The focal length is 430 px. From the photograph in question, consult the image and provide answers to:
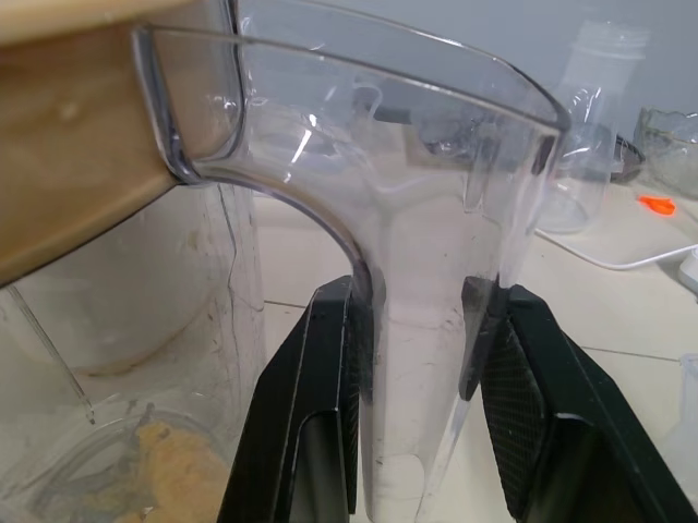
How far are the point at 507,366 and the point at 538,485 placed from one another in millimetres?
18

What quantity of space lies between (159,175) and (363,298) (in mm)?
40

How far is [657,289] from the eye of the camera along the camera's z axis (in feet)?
1.172

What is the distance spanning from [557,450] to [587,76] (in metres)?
0.385

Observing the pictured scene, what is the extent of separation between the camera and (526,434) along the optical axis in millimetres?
64

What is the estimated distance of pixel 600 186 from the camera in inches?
17.57

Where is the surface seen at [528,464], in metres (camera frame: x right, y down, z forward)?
(0.028, 0.030, 0.063)

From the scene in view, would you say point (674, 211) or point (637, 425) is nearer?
point (637, 425)

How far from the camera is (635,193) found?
50.3 cm

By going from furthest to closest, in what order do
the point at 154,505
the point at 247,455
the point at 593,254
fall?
the point at 593,254, the point at 154,505, the point at 247,455

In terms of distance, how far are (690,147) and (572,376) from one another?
63.8 centimetres

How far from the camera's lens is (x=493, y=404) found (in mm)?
77

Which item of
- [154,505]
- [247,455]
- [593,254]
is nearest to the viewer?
[247,455]

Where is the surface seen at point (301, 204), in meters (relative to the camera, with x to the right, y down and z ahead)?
(-0.008, -0.011, 0.080)

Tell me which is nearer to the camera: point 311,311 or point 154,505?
point 311,311

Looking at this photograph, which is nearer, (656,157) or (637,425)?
(637,425)

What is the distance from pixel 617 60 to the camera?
341mm

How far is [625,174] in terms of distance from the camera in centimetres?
50.5

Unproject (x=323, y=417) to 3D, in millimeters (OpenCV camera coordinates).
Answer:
(-3, 22, 60)

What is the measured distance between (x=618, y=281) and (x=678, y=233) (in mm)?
136

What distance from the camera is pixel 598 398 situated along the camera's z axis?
0.201 ft

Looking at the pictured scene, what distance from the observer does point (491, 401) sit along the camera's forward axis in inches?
3.05
